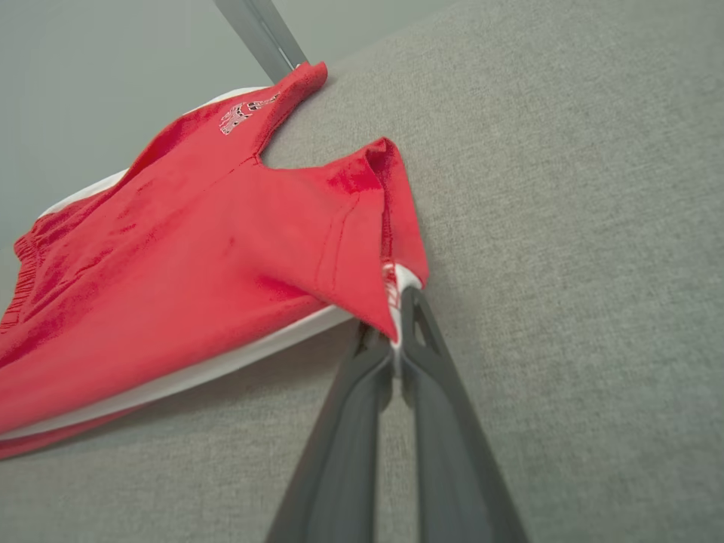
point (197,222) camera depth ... 9.3 inches
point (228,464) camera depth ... 6.1 inches
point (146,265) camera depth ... 9.3 inches
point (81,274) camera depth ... 10.4 inches
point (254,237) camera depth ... 7.1 inches
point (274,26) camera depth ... 22.9 inches
